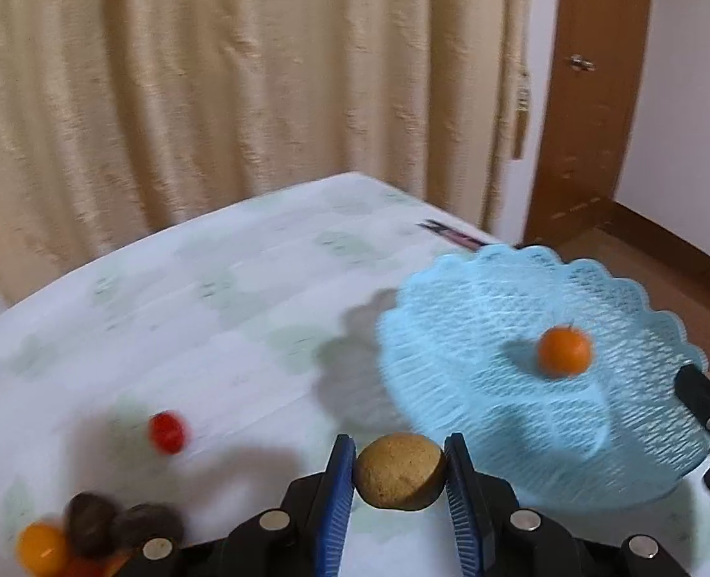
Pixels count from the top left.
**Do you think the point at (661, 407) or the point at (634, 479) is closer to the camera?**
The point at (634, 479)

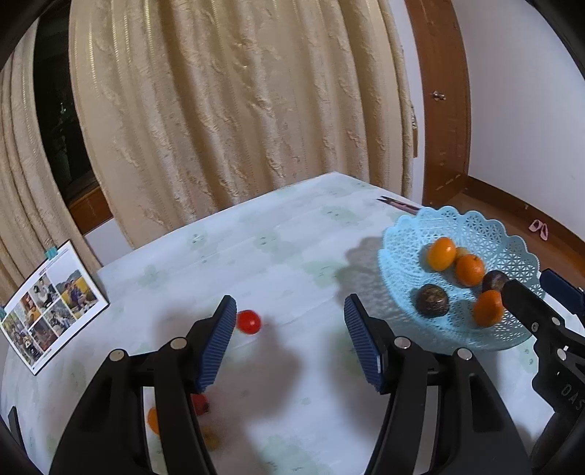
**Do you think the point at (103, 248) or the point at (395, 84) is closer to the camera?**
The point at (103, 248)

